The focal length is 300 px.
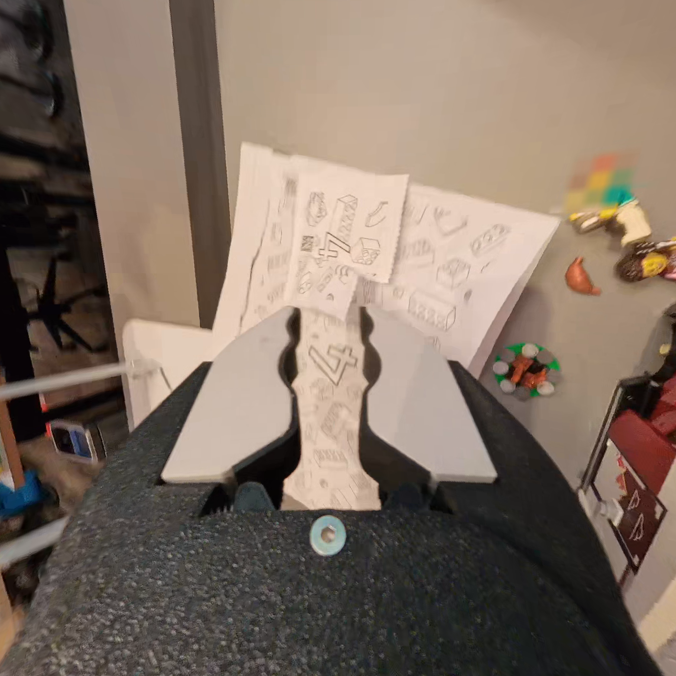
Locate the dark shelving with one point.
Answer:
(19, 167)

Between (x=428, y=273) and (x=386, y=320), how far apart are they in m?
0.087

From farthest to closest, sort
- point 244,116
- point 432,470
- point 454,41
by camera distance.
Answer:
point 244,116 > point 454,41 > point 432,470

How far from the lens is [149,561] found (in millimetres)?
47

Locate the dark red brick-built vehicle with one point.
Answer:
[653, 419]

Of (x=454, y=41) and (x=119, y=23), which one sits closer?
(x=454, y=41)

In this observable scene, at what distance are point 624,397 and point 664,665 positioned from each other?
168 millimetres

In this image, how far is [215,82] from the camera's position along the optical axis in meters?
0.225

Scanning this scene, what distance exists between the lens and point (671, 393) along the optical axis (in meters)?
0.125

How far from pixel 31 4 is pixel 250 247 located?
2552 millimetres

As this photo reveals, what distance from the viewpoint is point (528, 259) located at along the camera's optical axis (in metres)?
0.145

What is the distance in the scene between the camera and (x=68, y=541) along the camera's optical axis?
52 mm

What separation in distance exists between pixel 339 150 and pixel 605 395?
0.701ft

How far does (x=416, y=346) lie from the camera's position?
0.101 meters

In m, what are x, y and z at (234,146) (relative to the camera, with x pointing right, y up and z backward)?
(-0.081, 0.151, -0.230)

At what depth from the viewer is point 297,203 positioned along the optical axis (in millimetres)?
215

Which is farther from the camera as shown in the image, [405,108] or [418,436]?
[405,108]

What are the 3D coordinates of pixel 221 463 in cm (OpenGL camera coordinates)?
(-2.5, -2.7, -6.5)

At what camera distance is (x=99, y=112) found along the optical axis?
28.4cm
